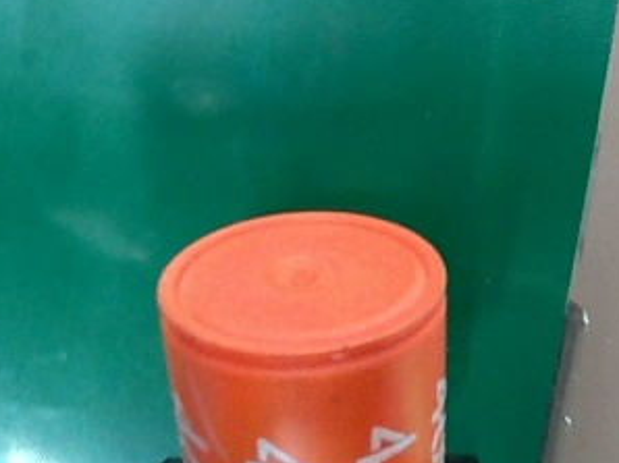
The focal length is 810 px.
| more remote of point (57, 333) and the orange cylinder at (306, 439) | point (57, 333) |
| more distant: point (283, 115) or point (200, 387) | point (283, 115) |
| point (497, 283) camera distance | 19.5 centimetres |
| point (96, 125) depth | 18.5 centimetres |
